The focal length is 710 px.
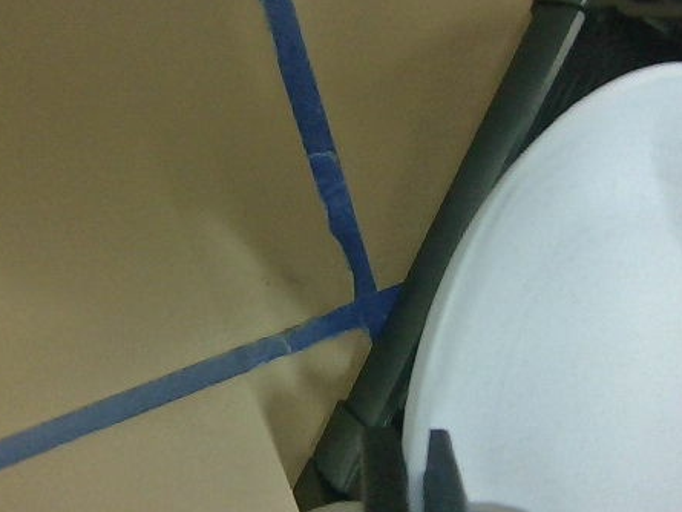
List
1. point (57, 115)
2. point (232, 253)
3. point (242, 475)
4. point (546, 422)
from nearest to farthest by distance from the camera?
point (546, 422), point (57, 115), point (232, 253), point (242, 475)

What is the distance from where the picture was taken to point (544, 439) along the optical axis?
0.605 feet

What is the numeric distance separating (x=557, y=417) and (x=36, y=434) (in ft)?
0.533

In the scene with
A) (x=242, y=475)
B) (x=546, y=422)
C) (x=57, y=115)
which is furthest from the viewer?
(x=242, y=475)

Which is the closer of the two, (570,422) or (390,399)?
(570,422)

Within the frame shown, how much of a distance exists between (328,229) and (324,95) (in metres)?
0.046

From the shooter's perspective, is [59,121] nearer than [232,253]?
Yes

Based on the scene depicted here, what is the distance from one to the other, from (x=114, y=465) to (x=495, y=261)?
156mm

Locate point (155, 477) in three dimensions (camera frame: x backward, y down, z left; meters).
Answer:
(-0.249, 0.076, 0.064)

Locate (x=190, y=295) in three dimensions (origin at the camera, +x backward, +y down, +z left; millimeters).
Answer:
(-236, 13, 50)

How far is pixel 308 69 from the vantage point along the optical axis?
22.8 centimetres

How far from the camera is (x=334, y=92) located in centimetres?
23.3

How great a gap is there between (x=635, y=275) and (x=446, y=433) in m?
0.076

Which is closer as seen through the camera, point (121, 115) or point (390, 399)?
point (121, 115)

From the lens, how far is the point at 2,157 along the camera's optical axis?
0.209 meters

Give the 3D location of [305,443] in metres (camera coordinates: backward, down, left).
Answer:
(-0.263, 0.068, 0.013)

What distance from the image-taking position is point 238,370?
24.8 cm

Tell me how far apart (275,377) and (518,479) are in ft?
0.329

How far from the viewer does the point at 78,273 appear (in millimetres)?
224

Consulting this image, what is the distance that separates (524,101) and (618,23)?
0.042 meters

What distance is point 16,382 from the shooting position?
0.228 meters

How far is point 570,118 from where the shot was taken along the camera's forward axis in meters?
0.160

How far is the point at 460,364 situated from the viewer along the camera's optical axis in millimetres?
158
